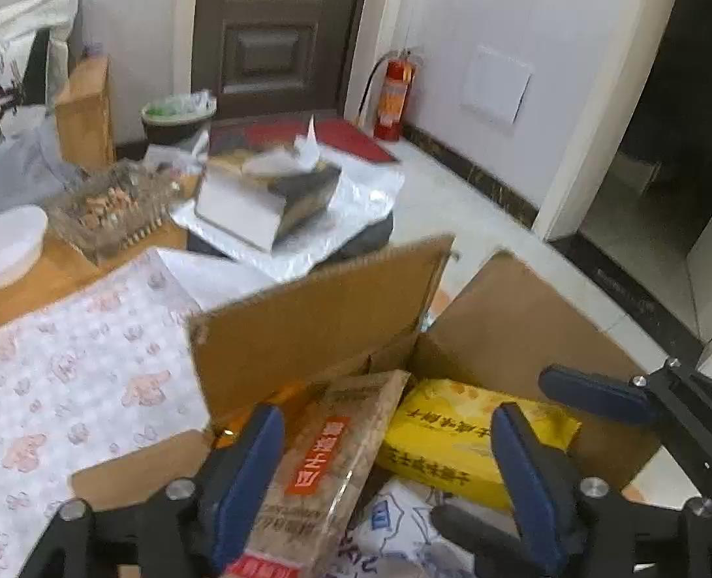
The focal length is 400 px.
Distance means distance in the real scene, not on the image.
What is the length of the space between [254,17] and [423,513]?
81.47 inches

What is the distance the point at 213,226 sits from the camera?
39.0cm

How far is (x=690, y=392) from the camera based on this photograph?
126 millimetres

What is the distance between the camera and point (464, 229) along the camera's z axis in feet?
4.868

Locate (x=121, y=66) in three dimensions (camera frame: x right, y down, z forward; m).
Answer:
(-0.955, -0.892, 1.213)

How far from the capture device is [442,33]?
5.227ft

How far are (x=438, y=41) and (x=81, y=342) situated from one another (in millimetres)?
1919

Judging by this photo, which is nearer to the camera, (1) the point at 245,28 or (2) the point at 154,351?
(2) the point at 154,351

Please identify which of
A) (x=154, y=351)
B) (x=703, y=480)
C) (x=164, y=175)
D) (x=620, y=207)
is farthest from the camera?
(x=620, y=207)

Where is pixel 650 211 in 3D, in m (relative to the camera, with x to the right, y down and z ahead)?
(1.997, -0.562, 2.151)

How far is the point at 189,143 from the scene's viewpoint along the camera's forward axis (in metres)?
1.194

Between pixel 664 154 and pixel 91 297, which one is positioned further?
pixel 664 154

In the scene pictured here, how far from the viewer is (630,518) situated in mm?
57

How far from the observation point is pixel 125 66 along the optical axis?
4.026 ft

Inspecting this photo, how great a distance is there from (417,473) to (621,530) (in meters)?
0.105

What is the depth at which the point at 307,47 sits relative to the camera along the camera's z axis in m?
1.828

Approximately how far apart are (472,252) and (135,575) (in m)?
1.382

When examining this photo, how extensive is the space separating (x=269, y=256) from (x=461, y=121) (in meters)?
1.626

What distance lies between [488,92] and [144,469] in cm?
178.7

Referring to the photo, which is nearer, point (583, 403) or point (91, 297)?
point (583, 403)

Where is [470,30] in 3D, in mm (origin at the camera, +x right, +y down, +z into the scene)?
(485, -1163, 1459)

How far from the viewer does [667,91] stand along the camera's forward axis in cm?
175.8

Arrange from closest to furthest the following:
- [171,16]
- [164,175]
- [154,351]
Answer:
1. [154,351]
2. [164,175]
3. [171,16]
